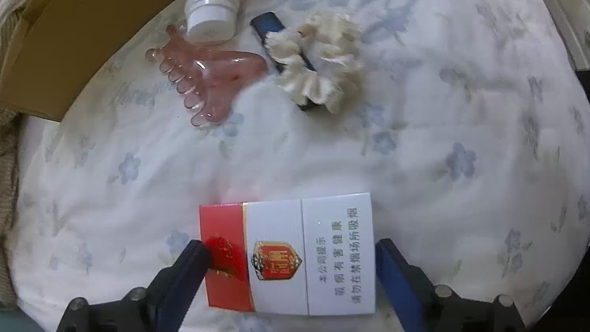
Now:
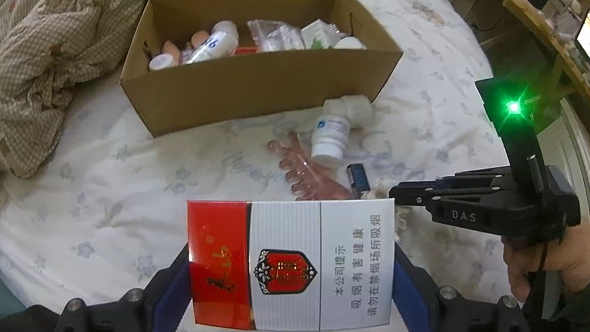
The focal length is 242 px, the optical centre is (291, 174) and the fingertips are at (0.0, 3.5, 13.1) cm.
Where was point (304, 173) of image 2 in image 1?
[187, 63]
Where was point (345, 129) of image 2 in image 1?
out of view
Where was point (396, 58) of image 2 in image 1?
out of view
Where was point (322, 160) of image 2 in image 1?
[205, 32]
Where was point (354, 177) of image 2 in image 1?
[261, 31]
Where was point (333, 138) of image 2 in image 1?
out of view
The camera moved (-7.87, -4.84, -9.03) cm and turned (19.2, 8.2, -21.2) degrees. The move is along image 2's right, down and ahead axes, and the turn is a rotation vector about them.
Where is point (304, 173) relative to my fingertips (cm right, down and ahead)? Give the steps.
In image 1: (187, 63)
Lens distortion: large, but it has little effect on this depth
Corrected for the turn = (187, 63) rotated by (-19.2, -8.2, 21.2) degrees = (190, 112)
Parallax in x = 190 − 304 = -114 px
Pixels from centre = 190 − 291 = -101 px
Depth = (focal length × move right − pixels from centre × move ahead) ÷ parallax = (242 × (-7.87) − (-101) × (-9.03)) ÷ (-114) = (-1904.54 − 912.03) ÷ (-114) = -2816.57 ÷ (-114) = 24.7 cm
Right of the camera = (x − centre x) × depth ÷ focal length = (304 − 291) × 24.7 ÷ 242 = 1.3 cm
Down from the camera = (y − centre y) × depth ÷ focal length = (173 − 174) × 24.7 ÷ 242 = -0.1 cm
From the fingertips = (right, down, depth) − fingertips = (1.3, -0.1, 24.7) − (0.0, 3.5, 13.1) = (1.3, -3.6, 11.6) cm
Between the fingers? no
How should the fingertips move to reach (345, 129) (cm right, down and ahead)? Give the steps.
In image 1: out of view, so can't triangulate
Depth ≈ 23.8 cm
Right of the camera ≈ 5.5 cm
Down from the camera ≈ -4.5 cm
From the fingertips = (right, down, depth) − fingertips = (5.5, -4.5, 23.8) − (0.0, 3.5, 13.1) = (5.5, -8.0, 10.7) cm
Between the fingers? no
